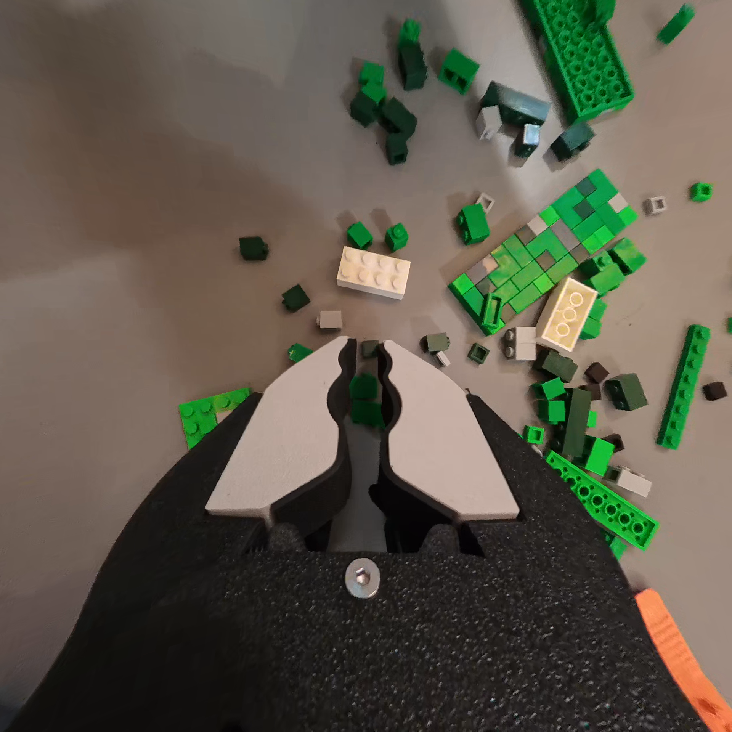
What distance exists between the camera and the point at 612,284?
150 mm

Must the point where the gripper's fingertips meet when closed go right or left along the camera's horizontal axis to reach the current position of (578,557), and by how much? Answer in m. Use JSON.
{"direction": "right", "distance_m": 0.039}

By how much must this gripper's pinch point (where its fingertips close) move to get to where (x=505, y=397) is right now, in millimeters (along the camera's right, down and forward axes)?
(70, 26, 10)

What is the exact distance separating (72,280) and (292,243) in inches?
4.08

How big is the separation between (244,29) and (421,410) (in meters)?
0.206

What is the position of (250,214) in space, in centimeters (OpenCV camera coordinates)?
(-5.6, -7.4, 15.0)

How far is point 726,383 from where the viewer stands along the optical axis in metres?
0.159

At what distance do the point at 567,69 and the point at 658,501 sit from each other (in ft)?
0.731

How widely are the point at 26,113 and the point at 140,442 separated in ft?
0.542

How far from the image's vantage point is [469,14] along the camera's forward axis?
0.524 ft

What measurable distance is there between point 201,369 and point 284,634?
0.417ft

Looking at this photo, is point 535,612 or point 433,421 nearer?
point 535,612

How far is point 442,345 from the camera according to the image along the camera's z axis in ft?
0.474

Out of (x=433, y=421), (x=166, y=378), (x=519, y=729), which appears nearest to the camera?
(x=519, y=729)

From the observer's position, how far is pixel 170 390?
0.144 metres

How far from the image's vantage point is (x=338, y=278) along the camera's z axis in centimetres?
14.1

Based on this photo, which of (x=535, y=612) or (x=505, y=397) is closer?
(x=535, y=612)

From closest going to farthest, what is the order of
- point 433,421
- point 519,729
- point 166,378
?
point 519,729
point 433,421
point 166,378

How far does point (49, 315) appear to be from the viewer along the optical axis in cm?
14.2

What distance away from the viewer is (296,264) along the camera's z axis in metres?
0.150

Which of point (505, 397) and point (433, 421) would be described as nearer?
point (433, 421)

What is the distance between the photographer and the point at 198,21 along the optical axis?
0.152 metres

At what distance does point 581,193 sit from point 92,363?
249 millimetres

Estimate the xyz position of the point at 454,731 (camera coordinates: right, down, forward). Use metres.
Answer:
(0.010, 0.043, 0.036)

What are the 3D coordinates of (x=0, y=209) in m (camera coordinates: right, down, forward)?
(-0.170, -0.073, 0.143)

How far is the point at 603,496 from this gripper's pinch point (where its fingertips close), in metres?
0.137

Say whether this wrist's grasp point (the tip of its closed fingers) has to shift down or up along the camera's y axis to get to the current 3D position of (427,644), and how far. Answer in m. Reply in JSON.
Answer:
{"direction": "down", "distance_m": 0.048}
